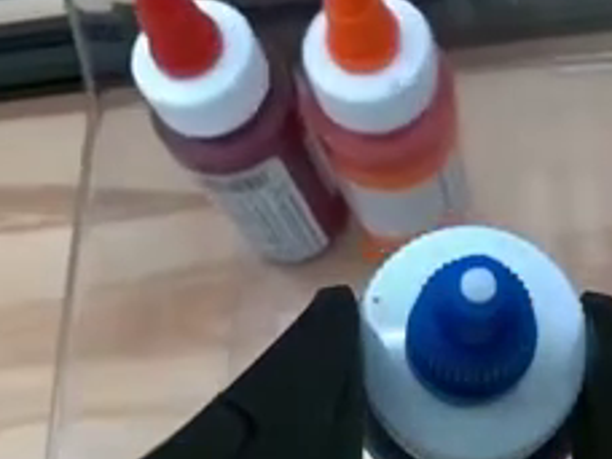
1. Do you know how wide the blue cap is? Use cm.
1.5 cm.
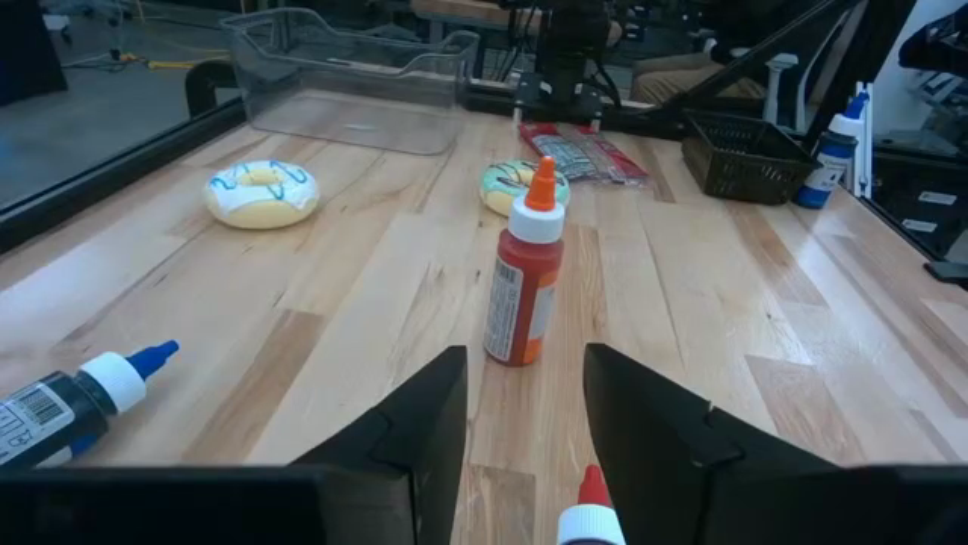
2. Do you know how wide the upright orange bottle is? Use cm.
3.3 cm.
